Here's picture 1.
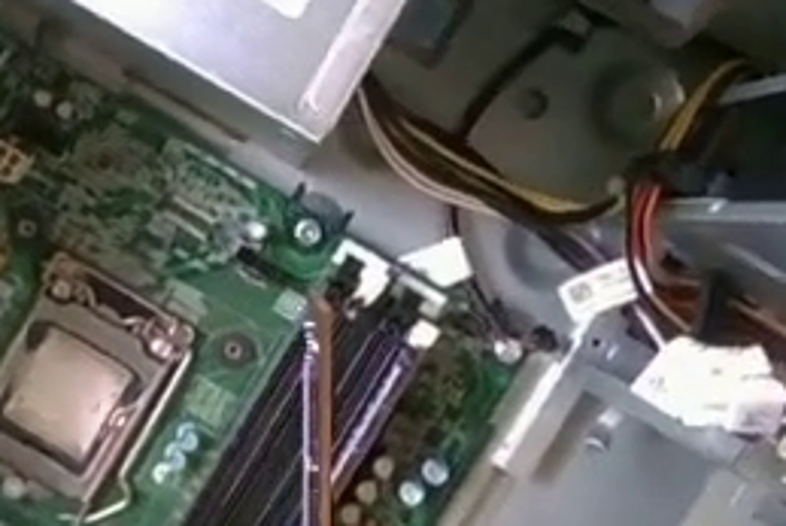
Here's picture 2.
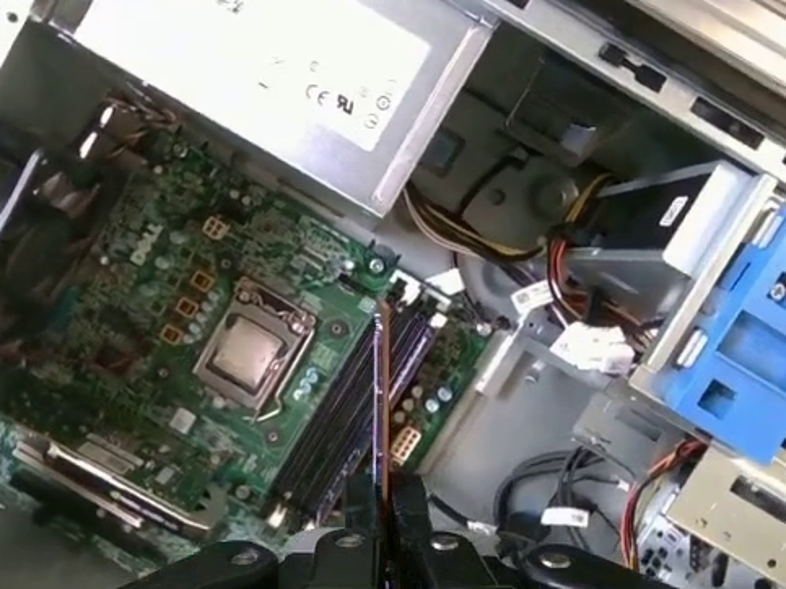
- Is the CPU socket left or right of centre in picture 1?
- left
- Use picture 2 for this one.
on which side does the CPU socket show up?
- left
